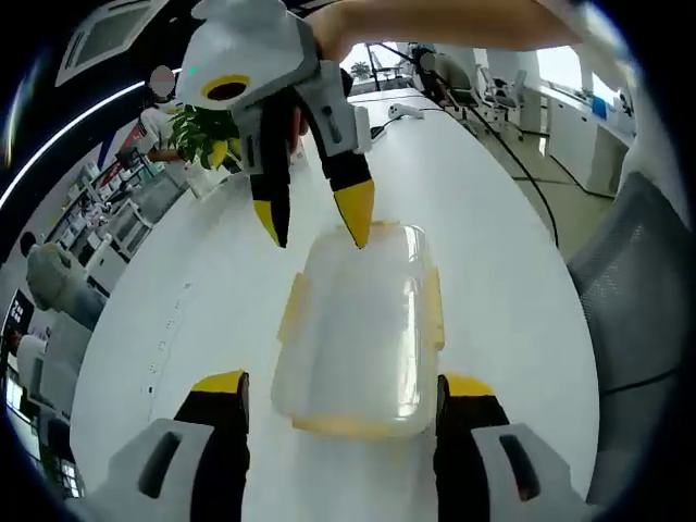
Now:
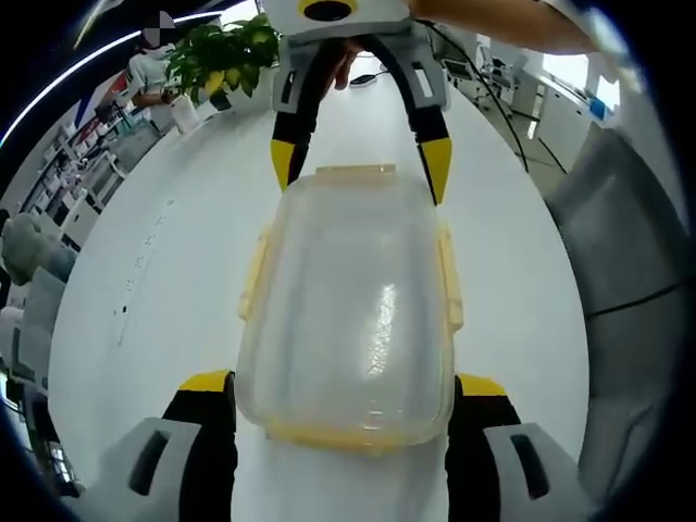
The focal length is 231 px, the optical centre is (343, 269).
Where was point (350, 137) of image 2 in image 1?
hidden
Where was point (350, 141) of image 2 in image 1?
hidden
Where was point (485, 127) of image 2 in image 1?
[503, 180]
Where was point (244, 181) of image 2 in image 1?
[256, 273]
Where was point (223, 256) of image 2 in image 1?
[241, 361]
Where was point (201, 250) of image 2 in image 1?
[220, 351]
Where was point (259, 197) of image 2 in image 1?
[272, 297]
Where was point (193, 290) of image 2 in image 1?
hidden
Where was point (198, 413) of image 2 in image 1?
on the gripper
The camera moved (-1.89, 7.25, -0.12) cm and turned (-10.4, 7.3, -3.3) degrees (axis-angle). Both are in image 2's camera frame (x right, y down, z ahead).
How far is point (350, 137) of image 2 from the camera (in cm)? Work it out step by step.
Same point in image 1: hidden, so can't triangulate
Estimated depth ≈ 32.2 cm
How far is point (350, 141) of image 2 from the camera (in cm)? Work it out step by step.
Same point in image 1: hidden, so can't triangulate
Estimated depth ≈ 31.5 cm
